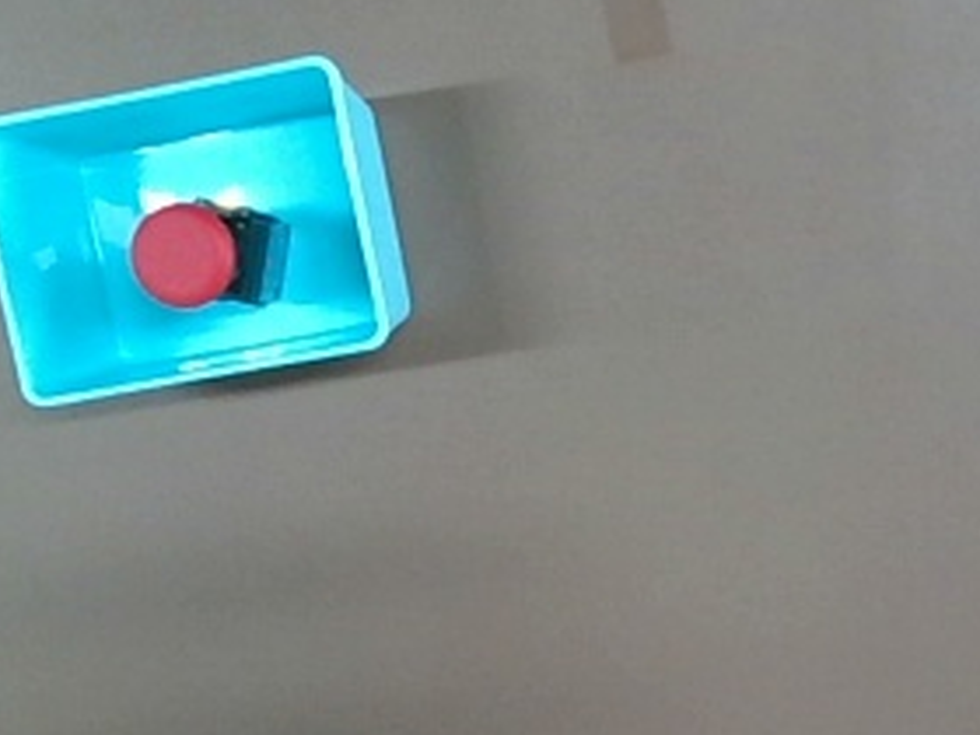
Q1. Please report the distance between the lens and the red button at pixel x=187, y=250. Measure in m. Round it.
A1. About 0.50 metres from the camera.

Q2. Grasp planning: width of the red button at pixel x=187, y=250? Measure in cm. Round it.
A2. I'd estimate 4 centimetres.

